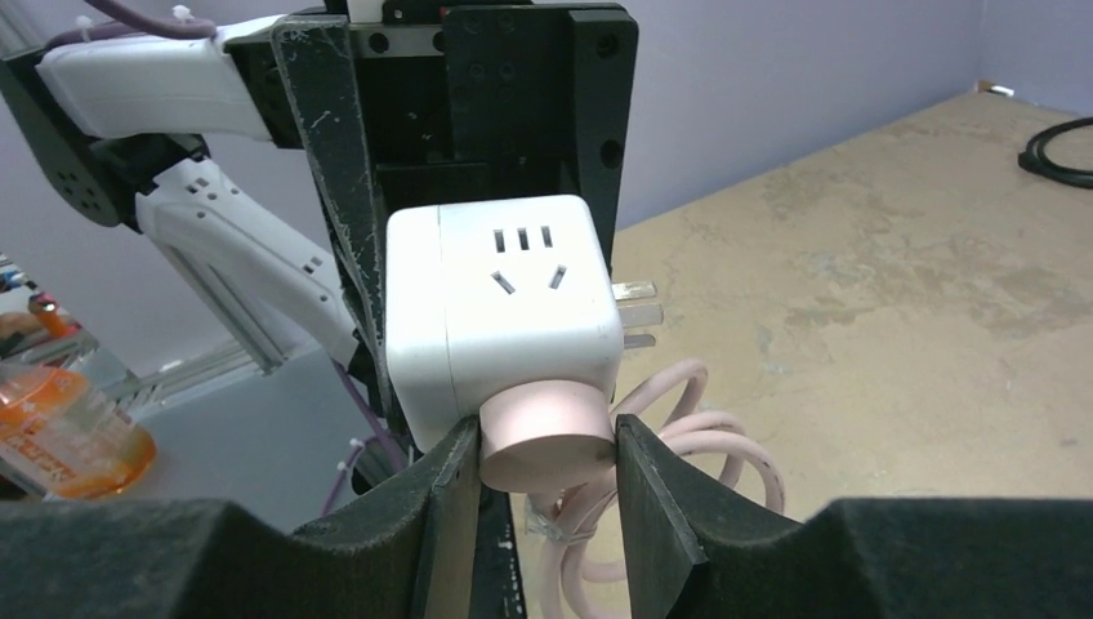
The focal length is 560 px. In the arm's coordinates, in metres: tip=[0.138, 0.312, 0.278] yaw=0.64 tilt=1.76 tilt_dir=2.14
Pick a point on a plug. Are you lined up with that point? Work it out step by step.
Plug: pixel (503, 334)
Spot straight below the gripper: (549, 416)
Offset right in the image ≈ -0.001 m
Offset up in the image ≈ -0.002 m
Image right, in the arm's axes = (cos(yaw), sin(yaw)) = (cos(0.64), sin(0.64)) = (0.802, 0.597)
Image up, in the arm's axes = (-sin(yaw), cos(yaw)) = (-0.597, 0.802)
Move = offset right × image right + offset up × image up = -0.001 × (0.802, 0.597) + (-0.002) × (-0.597, 0.802) = (0.000, -0.002) m
New position = tip + move = (0.138, 0.312) + (0.000, -0.002) = (0.138, 0.310) m
Distance to move = √(0.000² + (-0.002)²) = 0.002 m
Lined up (within 0.02 m)? 0.002 < 0.02, so yes
